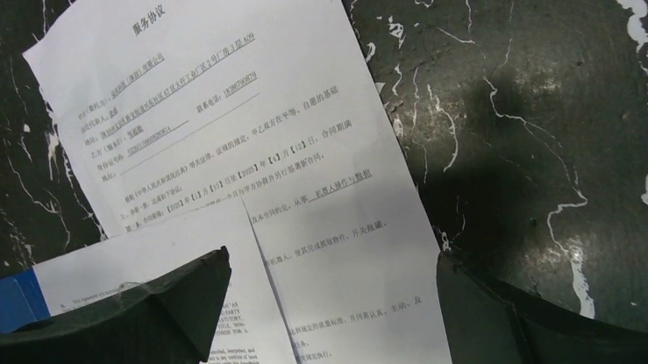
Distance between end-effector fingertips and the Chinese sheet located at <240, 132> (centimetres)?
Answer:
The Chinese sheet located at <240, 132> sits 10.3 cm from the gripper's fingertips.
